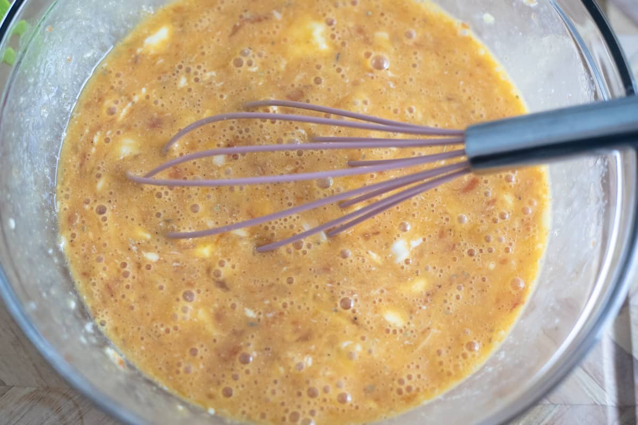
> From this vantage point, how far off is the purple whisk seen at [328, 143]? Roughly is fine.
37 centimeters.
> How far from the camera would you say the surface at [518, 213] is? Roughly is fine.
41 centimeters.
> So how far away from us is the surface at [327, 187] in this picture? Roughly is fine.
41 centimeters.
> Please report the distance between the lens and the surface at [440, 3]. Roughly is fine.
44 centimeters.
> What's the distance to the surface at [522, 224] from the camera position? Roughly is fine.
41 centimeters.
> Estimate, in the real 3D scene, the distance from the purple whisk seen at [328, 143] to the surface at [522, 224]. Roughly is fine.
11 centimeters.
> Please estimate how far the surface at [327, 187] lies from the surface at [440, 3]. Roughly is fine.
12 centimeters.
